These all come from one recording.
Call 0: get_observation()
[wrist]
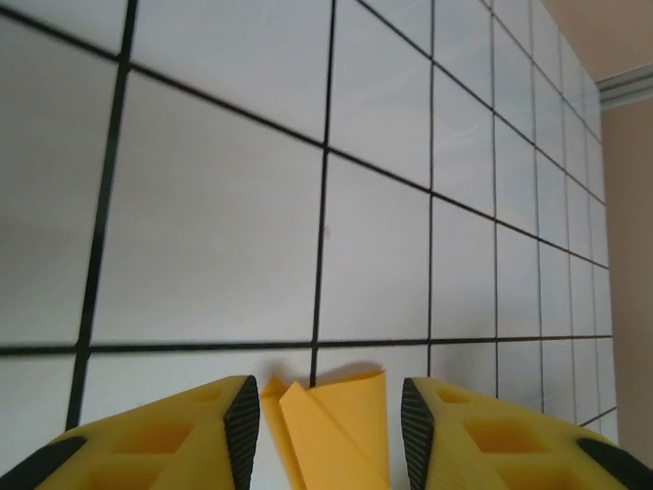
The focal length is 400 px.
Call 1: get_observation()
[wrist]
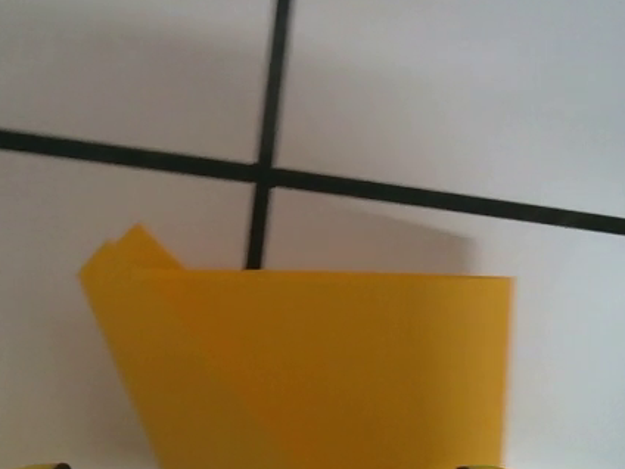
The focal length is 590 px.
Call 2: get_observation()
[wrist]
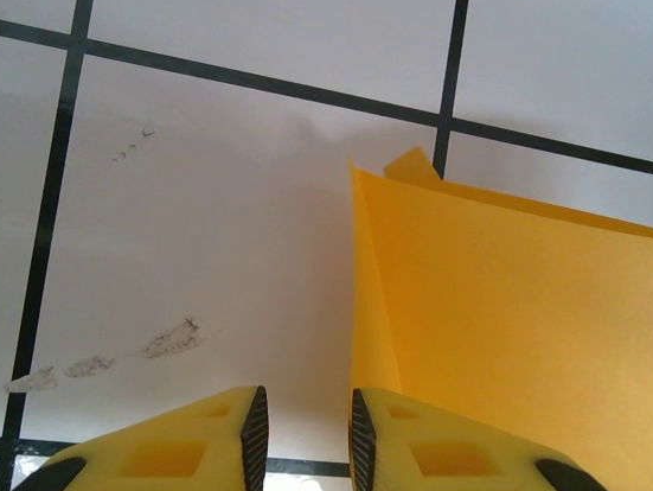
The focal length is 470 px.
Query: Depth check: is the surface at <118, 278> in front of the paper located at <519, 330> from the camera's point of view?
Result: Yes
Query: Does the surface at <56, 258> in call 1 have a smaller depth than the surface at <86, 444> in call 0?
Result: No
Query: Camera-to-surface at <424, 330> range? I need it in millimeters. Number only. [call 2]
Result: 131
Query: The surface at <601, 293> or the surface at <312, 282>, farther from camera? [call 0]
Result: surface at <601, 293>
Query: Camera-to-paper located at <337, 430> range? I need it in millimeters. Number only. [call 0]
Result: 200
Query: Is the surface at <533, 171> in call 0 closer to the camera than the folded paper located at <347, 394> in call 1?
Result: No
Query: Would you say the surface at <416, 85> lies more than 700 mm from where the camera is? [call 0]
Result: No
